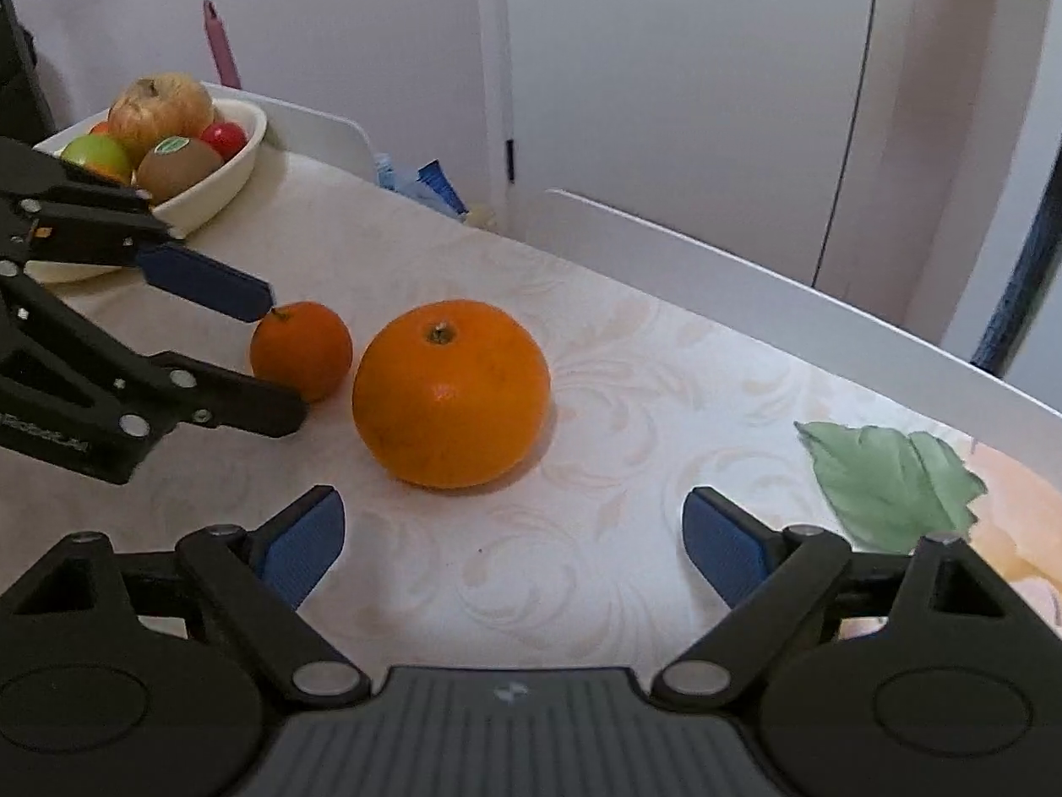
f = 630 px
### How wide does the hand have to open to take the large orange at <450, 396>?
[a] 13.3 cm
[b] 8.6 cm
[c] 20.6 cm
[d] 5.5 cm
[d] 5.5 cm

### the depth at the large orange at <450, 396>?
[a] 6.0 cm
[b] 10.0 cm
[c] 16.5 cm
[d] 27.3 cm
[c] 16.5 cm

### i need the depth for the white oval fruit bowl at <206, 199>
[a] 29.4 cm
[b] 53.6 cm
[a] 29.4 cm

### Let me know the depth of the kiwi at <178, 164>.
[a] 17.3 cm
[b] 29.8 cm
[c] 51.4 cm
[b] 29.8 cm

